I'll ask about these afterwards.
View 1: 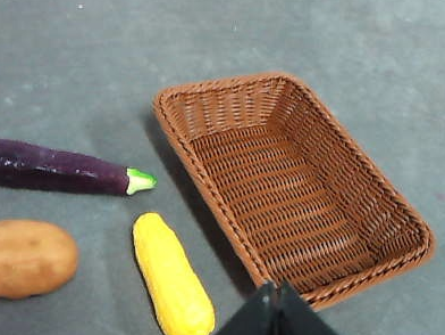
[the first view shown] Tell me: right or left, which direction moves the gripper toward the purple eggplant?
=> Left
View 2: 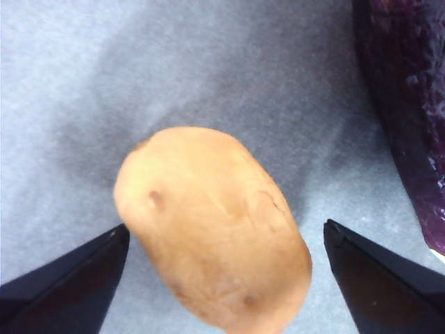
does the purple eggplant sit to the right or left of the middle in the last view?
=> Right
